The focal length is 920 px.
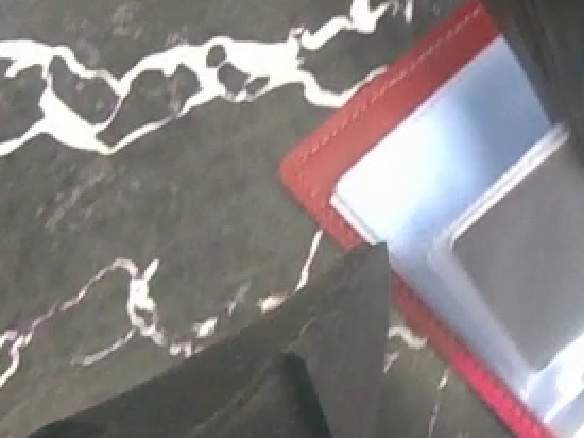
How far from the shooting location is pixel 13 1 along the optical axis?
0.753 feet

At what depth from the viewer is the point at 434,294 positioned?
7.80 inches

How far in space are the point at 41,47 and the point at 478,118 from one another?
0.332 ft

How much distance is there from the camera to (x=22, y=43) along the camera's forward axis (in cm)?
22.8

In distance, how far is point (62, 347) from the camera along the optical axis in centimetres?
21.5

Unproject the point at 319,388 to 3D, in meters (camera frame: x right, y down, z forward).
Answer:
(0.003, 0.017, 0.097)

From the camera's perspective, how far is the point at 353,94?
22.0 cm

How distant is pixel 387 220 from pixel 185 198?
4.5 centimetres

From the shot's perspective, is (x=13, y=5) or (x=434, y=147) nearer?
(x=434, y=147)

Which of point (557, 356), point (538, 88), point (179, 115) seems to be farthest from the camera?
point (179, 115)

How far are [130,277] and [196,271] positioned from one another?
0.014m

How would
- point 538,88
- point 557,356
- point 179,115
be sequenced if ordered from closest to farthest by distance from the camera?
1. point 538,88
2. point 557,356
3. point 179,115

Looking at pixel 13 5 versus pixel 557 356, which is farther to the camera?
pixel 13 5

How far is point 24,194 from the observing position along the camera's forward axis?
0.727 ft

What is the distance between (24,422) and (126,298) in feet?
0.102

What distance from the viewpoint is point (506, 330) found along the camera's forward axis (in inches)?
7.34

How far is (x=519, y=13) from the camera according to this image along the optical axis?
5.78 inches

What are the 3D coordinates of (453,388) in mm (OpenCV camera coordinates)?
(36, 38, 207)

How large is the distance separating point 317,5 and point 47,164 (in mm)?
70

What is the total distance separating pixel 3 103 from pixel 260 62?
5.7 centimetres

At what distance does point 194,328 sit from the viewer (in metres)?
0.214

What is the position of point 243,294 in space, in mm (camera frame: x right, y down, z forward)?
(-9, 16, 214)
